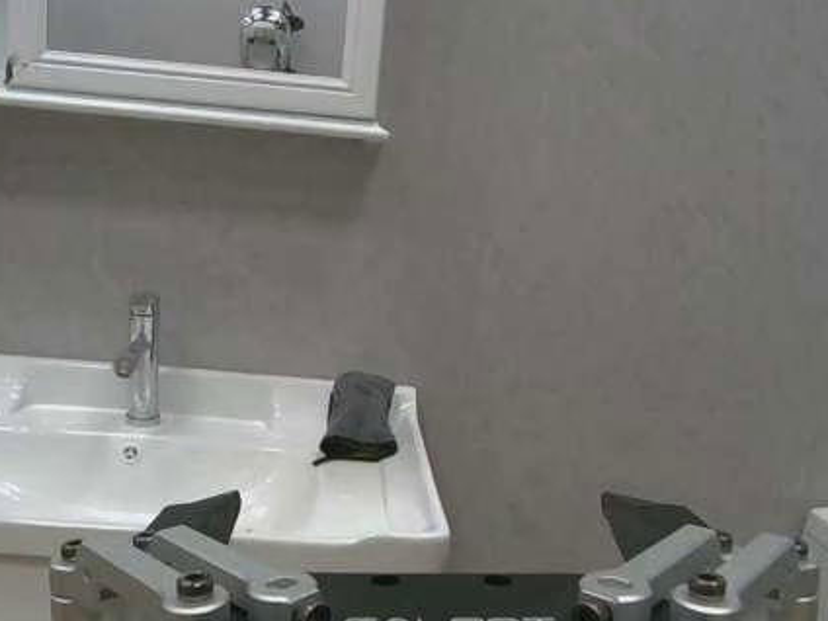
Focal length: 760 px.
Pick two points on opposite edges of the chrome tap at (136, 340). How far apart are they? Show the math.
Physical size ≈ 18.9 cm
Edge pixels: (136, 293), (136, 422)
Size in pixels = 422 - 293 = 129 px
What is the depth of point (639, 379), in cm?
118.5
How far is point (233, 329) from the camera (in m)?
1.140
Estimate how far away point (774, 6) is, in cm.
106.8
